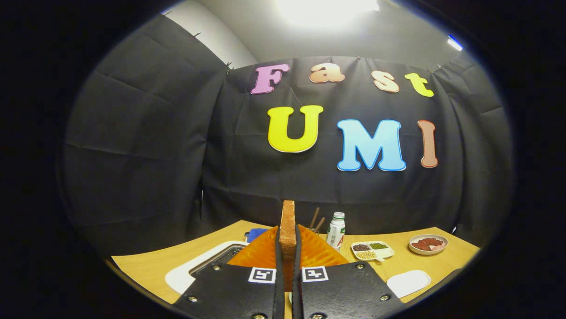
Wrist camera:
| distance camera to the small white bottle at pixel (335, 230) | 0.405 metres |
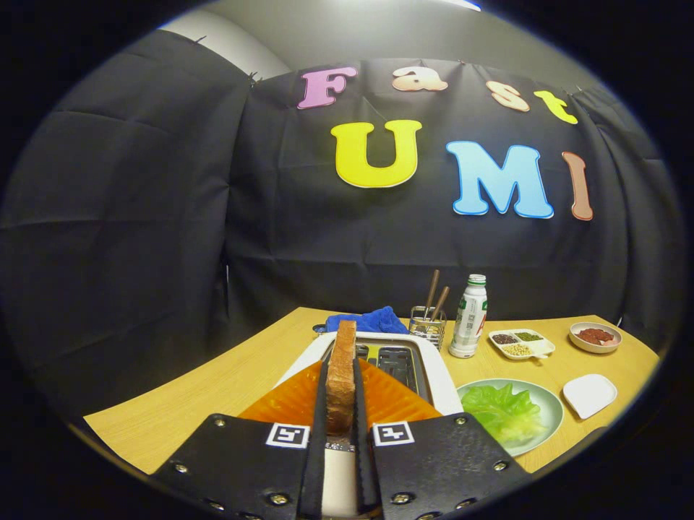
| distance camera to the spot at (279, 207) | 0.797 metres |
